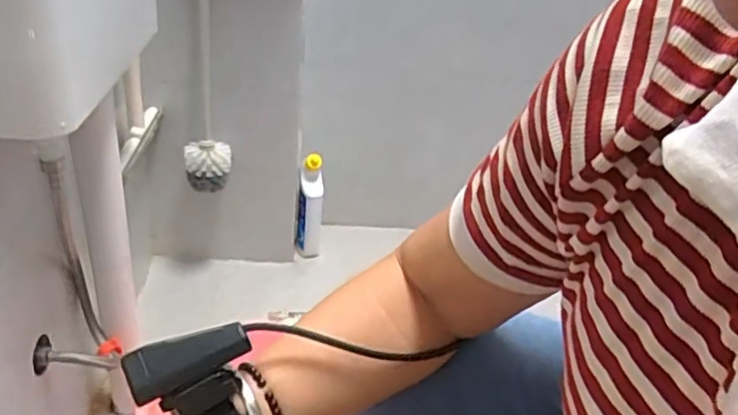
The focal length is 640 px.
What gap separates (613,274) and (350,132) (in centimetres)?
106.8

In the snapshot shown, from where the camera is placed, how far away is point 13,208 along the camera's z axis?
28.15 inches

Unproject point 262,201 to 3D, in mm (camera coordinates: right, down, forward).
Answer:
(-221, -13, 1329)

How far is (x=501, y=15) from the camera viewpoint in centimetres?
129.6

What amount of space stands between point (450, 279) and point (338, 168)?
3.078 feet

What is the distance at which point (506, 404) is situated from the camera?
0.440 meters

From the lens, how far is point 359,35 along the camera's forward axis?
1247 millimetres

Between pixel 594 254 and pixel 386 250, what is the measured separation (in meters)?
1.108

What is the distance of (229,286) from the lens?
1256mm

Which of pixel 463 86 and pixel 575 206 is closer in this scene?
pixel 575 206

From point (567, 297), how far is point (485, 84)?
43.44 inches

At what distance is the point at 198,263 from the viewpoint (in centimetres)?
126.7

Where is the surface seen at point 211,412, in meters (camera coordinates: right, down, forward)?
(-0.089, 0.116, 0.363)

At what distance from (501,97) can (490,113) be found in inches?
1.64

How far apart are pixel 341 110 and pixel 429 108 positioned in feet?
0.624

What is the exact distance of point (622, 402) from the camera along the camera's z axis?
26.3cm

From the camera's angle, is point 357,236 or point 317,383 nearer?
point 317,383

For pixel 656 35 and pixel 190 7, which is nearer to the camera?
pixel 656 35

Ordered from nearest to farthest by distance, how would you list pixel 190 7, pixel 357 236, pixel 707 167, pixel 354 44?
pixel 707 167 < pixel 190 7 < pixel 354 44 < pixel 357 236

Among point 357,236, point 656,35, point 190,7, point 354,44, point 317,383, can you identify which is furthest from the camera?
point 357,236

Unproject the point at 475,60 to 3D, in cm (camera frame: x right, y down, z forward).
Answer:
(22.1, -30.6, 132.9)

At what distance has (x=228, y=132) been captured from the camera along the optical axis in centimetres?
122.3

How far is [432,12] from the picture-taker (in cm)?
125.9
